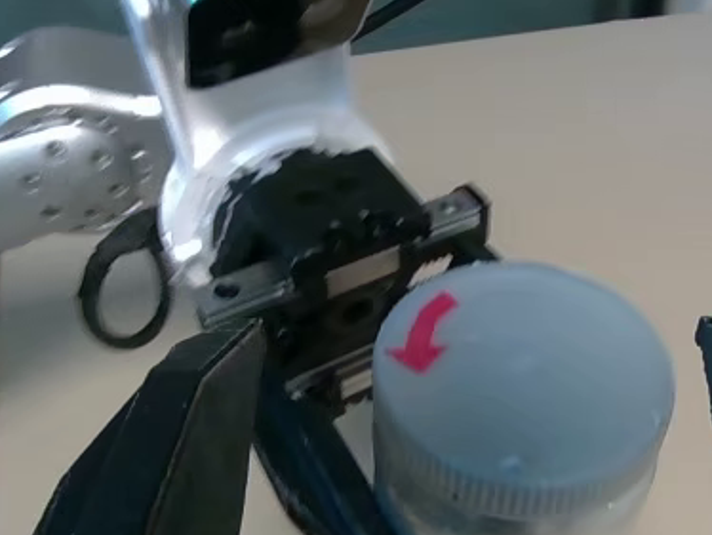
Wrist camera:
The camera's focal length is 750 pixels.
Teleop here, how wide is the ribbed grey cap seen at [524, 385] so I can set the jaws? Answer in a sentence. The breadth of the ribbed grey cap seen at [524, 385] is about 5.5 centimeters.
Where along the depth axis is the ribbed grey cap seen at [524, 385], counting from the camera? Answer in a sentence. The ribbed grey cap seen at [524, 385] lies at roughly 13.7 centimeters from the camera.
